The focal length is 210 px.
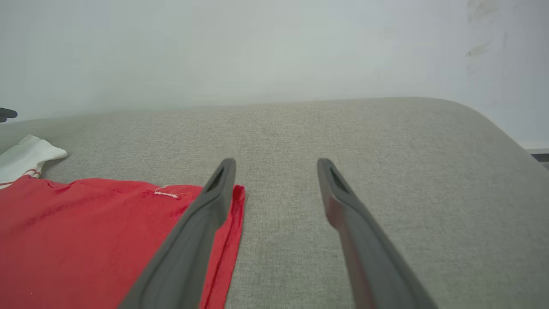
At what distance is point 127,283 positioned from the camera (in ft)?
0.516

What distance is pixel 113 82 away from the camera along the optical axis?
0.537 m

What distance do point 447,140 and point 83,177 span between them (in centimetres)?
46.1

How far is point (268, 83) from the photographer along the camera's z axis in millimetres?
515

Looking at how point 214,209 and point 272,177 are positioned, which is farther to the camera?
point 272,177

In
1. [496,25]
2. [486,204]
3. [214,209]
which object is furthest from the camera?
[496,25]

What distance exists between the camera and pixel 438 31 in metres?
0.416

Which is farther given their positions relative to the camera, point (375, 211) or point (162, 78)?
point (162, 78)

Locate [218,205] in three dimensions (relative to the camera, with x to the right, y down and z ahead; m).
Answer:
(-0.022, 0.021, 0.082)

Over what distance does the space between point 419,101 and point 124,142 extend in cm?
48.0

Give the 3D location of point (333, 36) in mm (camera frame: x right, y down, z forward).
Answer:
(125, -244, 439)

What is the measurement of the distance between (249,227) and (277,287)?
53mm

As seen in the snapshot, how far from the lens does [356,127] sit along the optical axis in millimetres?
289

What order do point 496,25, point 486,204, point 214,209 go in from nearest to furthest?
point 214,209 < point 486,204 < point 496,25

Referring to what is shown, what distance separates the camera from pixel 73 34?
463mm

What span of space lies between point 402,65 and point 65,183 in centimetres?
63.1

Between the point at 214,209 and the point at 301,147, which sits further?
the point at 301,147

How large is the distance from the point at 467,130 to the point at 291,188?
0.264 metres

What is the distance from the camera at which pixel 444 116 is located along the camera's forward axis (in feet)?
1.013

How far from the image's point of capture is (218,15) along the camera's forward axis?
1.404ft

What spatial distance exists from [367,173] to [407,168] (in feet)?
0.149

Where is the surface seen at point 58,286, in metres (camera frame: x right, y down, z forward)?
(-0.172, 0.107, 0.156)

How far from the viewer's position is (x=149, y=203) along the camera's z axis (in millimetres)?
214
